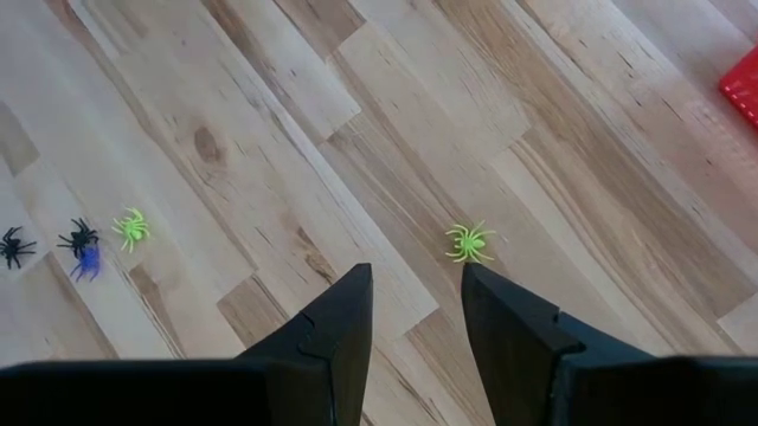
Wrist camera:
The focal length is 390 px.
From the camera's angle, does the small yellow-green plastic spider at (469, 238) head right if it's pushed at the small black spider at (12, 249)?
No
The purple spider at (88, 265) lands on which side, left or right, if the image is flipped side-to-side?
Right
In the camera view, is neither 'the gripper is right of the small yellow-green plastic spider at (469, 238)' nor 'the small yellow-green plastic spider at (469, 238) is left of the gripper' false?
No
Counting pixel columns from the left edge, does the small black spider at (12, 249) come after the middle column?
No
